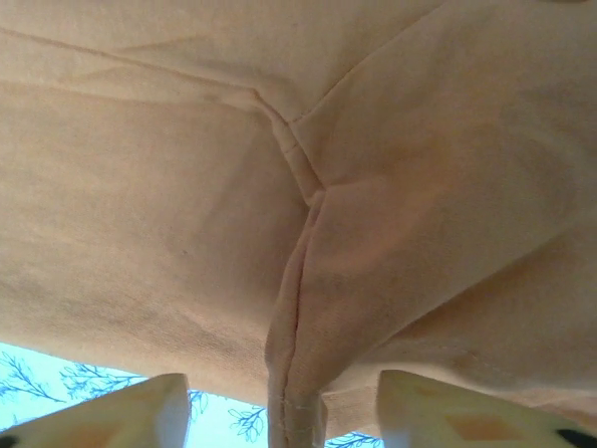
**Question:** the move, not forward, that aims the claw at the orange fabric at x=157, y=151?
**Answer:** 1.5 inches to the left, 1.8 inches up

**Question:** In the approach direction, what's the distance between the fingertips and the orange fabric?
**Answer:** ~2.0 inches

